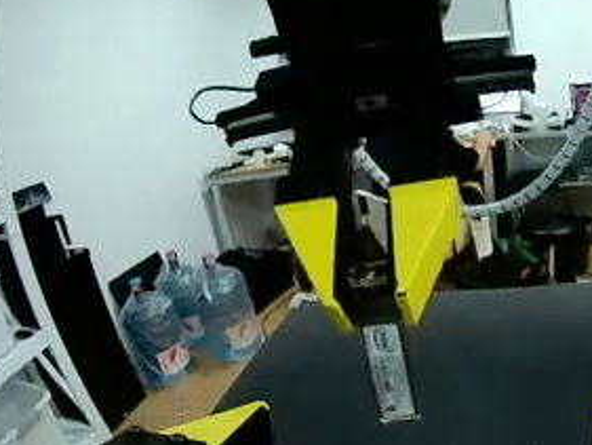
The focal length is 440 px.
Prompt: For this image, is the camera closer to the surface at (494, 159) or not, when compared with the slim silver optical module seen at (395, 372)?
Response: No.

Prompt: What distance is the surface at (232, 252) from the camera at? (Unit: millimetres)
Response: It's 2848 mm away.

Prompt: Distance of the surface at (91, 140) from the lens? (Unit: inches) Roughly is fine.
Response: Close to 83 in.

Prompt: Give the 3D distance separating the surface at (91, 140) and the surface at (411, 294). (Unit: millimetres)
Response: The distance is about 2334 mm.

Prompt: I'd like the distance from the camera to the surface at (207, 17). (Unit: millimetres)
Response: It's 2854 mm away.

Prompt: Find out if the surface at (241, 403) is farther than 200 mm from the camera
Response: Yes.

